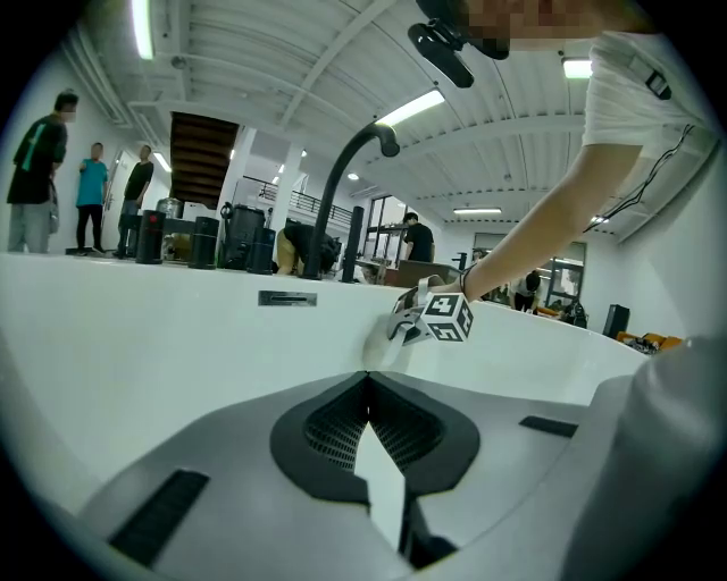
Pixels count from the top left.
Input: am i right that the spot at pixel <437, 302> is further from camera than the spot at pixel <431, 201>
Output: nope
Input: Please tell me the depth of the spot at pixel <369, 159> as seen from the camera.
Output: 2.89 metres
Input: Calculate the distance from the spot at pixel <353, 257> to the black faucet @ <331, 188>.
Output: 0.16 metres
